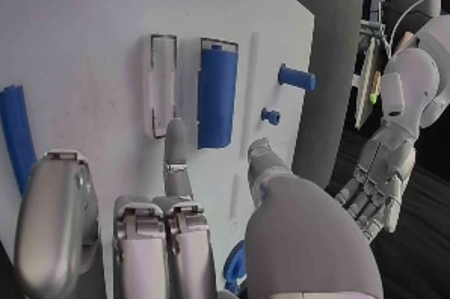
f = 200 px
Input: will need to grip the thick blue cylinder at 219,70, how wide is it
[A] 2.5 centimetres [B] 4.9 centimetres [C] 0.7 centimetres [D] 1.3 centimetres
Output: [A]
